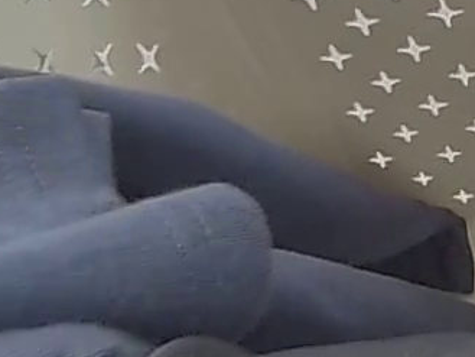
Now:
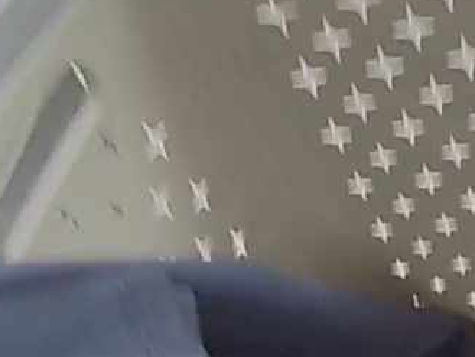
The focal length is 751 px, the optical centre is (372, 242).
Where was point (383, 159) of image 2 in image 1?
[362, 21]
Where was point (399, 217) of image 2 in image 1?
[380, 93]
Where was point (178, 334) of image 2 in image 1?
[80, 162]
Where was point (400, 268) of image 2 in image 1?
[380, 157]
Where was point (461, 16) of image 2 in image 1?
out of view
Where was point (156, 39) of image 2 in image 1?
out of view
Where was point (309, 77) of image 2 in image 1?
out of view
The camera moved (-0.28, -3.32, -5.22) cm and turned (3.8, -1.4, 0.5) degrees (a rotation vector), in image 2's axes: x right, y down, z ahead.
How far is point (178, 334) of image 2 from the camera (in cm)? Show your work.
Same point in image 1: (80, 162)
Lens distortion: too large to triangulate
Depth ≈ 21.0 cm
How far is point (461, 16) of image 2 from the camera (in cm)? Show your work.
Same point in image 1: out of view, so can't triangulate
Depth ≈ 31.8 cm
